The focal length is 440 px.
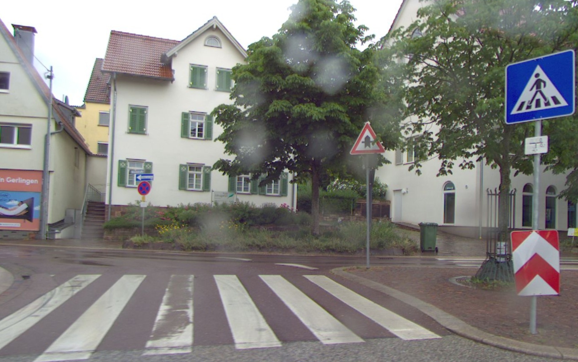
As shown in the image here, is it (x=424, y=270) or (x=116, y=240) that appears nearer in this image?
(x=424, y=270)

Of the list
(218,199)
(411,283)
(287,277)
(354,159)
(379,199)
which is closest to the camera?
(411,283)

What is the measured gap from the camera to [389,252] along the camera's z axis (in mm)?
15779

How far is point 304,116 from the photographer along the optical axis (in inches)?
588

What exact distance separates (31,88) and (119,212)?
279 inches

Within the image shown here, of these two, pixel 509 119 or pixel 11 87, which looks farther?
pixel 11 87

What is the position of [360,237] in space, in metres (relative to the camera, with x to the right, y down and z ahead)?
(2.57, 1.97, 16.17)

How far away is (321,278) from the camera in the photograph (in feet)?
30.1

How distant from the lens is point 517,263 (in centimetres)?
553

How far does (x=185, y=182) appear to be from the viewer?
23402mm

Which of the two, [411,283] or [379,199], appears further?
[379,199]

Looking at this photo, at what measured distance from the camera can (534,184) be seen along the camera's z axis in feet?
85.4

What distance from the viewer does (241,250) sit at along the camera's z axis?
53.5ft

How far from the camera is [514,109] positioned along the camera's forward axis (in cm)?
583

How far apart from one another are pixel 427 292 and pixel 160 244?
1178cm

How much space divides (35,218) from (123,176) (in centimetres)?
458

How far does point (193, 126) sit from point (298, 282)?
21.0 m

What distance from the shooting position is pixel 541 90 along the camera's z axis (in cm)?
565

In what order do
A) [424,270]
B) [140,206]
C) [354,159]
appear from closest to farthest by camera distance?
1. [424,270]
2. [354,159]
3. [140,206]

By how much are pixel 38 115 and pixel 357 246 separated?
16423 mm

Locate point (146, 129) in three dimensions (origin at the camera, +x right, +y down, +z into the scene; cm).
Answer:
(-741, -257, 2288)

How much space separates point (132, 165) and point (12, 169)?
18.5ft

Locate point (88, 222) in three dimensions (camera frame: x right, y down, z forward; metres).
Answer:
(-9.95, 1.97, 21.46)
